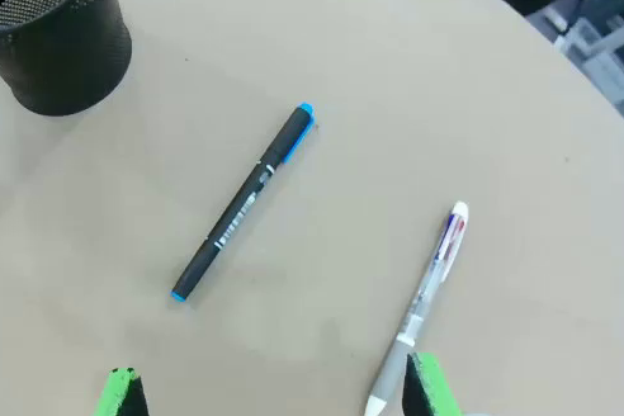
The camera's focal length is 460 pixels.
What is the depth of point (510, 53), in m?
0.290
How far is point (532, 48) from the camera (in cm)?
29.4
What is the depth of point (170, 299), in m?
0.240
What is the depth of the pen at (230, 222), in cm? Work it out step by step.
Actual size ≈ 13.1 cm
Edges: (177, 300), (310, 107)
Size in pixels = sqrt((310 - 177)^2 + (300 - 107)^2) = 234 px
Depth = focal length * actual size / size in pixels = 460 * 13.1 / 234 = 25.8 cm
